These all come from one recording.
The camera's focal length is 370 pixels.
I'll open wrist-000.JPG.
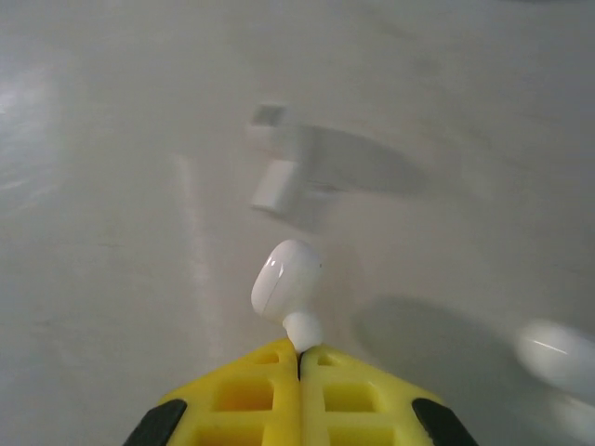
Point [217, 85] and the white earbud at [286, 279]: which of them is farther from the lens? Point [217, 85] is deeper.
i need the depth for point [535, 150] About 9.9 centimeters from the camera.
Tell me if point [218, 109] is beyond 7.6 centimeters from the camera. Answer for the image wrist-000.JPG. yes
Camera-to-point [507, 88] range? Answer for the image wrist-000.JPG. 10.3 centimeters, roughly.
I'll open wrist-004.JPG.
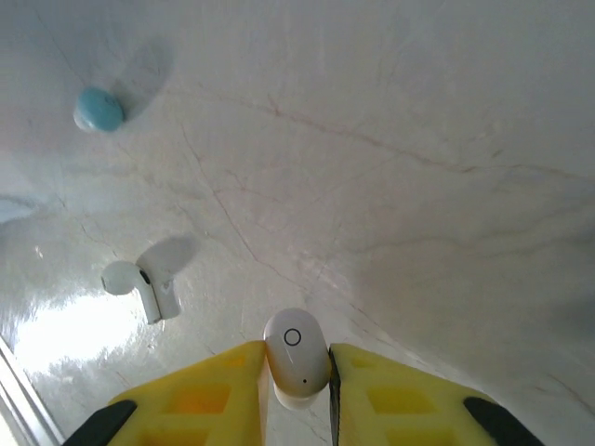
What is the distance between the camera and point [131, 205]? Looks like 16.7 centimeters.
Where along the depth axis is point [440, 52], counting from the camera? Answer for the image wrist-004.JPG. Looks like 9.0 centimeters.
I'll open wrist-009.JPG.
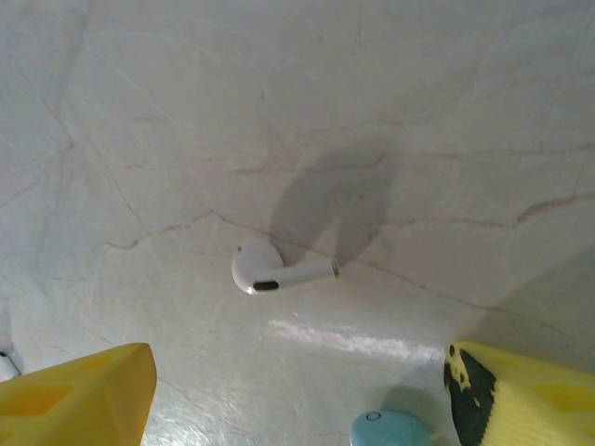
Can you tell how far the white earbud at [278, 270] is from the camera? Maybe 10.4 centimeters.
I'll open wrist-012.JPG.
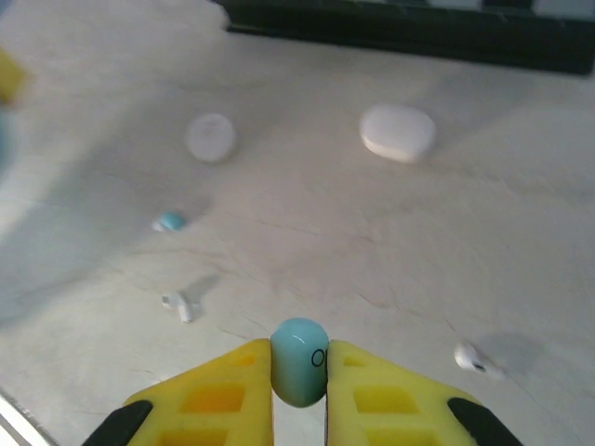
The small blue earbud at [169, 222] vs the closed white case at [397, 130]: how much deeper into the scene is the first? Around 4.5 centimeters, I think.
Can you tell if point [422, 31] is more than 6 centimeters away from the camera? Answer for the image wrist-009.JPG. yes
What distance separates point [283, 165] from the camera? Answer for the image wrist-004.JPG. 12.0 centimeters, roughly.
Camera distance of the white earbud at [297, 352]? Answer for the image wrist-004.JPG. I'd estimate 8.6 centimeters.
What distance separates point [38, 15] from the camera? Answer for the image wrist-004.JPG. The camera is 18.7 centimeters from point [38, 15].
